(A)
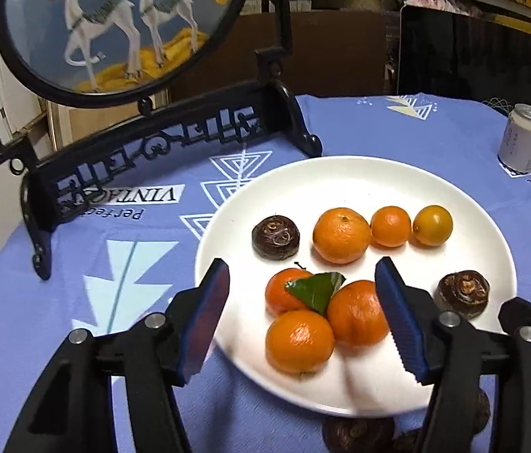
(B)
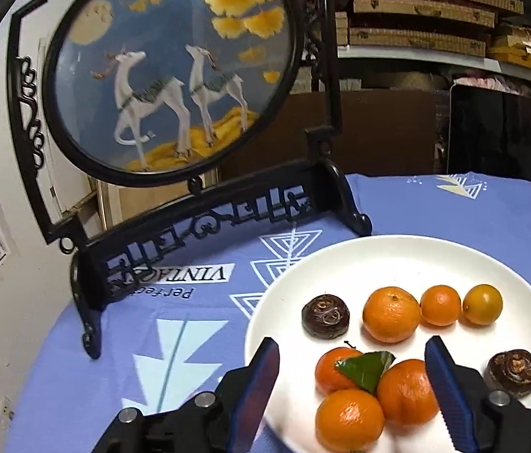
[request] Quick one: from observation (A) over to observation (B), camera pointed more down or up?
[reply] up
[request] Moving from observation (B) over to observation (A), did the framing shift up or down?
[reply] down
